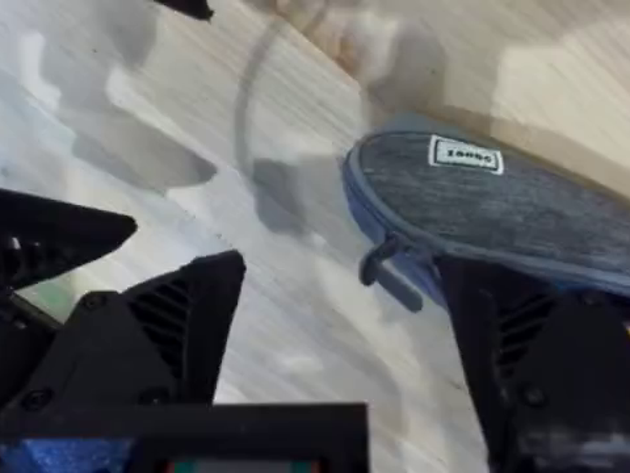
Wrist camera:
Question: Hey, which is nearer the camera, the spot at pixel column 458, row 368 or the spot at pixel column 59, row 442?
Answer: the spot at pixel column 59, row 442

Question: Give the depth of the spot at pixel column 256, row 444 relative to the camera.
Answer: 3.7 inches

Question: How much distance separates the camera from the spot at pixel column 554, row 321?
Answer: 5.1 inches

